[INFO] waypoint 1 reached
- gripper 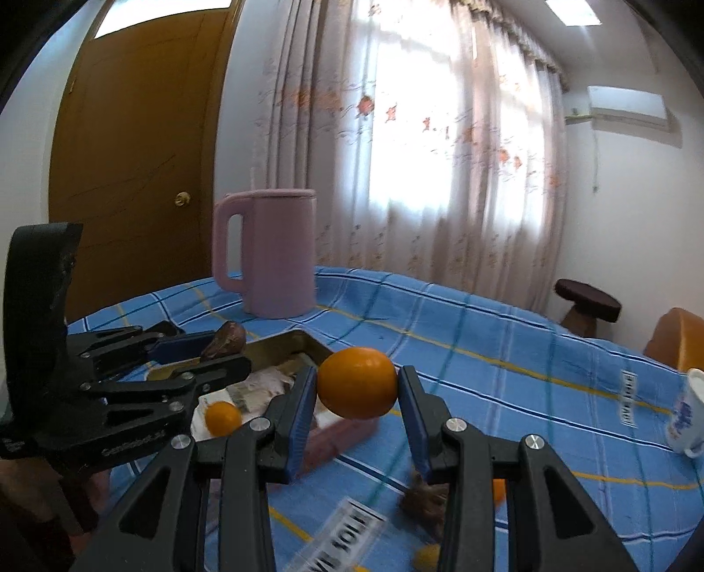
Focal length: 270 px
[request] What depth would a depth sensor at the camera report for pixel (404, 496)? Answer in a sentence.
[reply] It's about 154 millimeters away.
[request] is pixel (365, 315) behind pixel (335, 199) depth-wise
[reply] no
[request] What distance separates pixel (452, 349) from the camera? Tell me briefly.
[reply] Maybe 376 millimeters.
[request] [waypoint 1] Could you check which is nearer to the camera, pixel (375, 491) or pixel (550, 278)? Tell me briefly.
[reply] Should be pixel (375, 491).
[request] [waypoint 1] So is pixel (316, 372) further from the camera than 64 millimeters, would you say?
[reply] yes
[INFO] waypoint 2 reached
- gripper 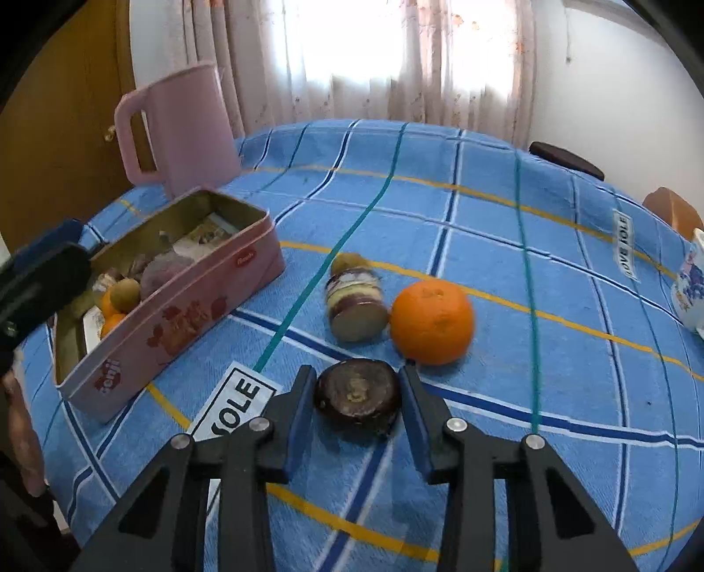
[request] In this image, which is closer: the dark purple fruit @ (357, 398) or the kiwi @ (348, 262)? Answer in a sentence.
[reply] It looks like the dark purple fruit is nearer.
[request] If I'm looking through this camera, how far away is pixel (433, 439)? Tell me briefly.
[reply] Maybe 72 millimeters.
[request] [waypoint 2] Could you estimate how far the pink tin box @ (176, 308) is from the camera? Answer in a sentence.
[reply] It's roughly 140 millimeters from the lens.
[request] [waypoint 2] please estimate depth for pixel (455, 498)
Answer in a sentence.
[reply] The camera is 49 millimeters from pixel (455, 498).
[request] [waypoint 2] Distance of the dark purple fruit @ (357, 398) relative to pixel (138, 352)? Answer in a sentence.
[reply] They're about 136 millimeters apart.
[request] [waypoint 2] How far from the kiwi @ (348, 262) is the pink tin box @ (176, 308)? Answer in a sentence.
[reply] They're about 113 millimeters apart.
